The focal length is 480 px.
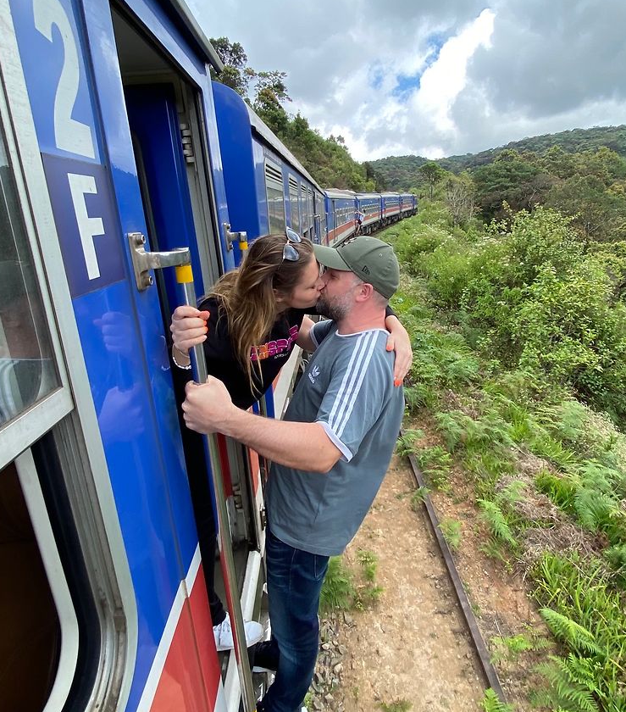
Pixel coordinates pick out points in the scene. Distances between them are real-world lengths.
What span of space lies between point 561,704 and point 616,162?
64.3 metres

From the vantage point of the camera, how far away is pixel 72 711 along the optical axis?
1084 mm

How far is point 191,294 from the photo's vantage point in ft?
5.27

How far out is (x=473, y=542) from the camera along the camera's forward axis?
15.2ft

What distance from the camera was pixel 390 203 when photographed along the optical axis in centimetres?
3273

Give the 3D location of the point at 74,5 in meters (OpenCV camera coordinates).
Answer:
(-0.57, -0.83, 1.16)

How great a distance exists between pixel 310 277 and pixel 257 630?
1.97 meters

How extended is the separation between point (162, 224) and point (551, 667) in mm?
3855

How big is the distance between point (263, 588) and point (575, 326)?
785 centimetres

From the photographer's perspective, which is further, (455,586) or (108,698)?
(455,586)

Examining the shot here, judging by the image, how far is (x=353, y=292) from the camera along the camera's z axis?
2018mm

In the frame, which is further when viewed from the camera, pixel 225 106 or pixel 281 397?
pixel 281 397

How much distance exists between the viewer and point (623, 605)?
12.3ft

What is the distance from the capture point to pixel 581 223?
24.9m

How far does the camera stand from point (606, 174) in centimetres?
4539

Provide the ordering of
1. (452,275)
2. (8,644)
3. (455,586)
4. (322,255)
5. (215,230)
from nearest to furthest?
(8,644), (322,255), (215,230), (455,586), (452,275)

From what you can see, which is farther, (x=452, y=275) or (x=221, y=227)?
(x=452, y=275)

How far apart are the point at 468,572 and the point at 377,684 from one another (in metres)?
1.37

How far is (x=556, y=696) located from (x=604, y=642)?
576 mm

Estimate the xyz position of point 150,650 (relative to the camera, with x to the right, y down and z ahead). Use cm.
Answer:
(-43, 78, 129)

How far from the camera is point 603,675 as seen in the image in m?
3.19

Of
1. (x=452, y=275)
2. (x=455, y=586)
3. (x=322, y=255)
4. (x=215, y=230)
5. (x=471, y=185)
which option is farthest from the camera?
(x=471, y=185)

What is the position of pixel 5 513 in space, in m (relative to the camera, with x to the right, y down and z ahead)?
(-0.88, 0.45, 1.42)
